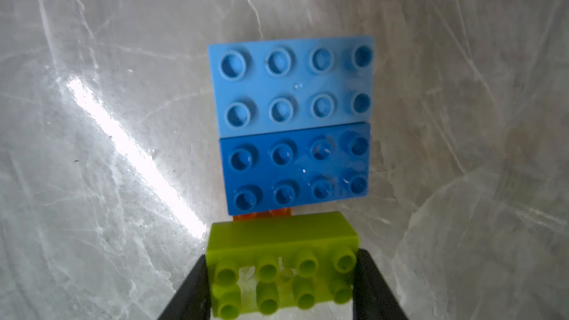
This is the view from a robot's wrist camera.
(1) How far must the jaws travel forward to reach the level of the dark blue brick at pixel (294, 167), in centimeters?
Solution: 1.2
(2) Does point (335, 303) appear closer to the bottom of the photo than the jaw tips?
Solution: yes
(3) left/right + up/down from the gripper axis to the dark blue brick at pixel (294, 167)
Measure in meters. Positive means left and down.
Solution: -0.011, -0.042
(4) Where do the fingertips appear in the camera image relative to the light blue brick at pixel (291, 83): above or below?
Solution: below
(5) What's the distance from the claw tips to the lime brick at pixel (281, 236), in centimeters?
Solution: 2.0
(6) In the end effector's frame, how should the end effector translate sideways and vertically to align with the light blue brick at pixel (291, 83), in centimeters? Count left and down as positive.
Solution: -0.9, -7.2
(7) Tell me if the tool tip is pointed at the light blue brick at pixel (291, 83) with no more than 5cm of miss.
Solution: no
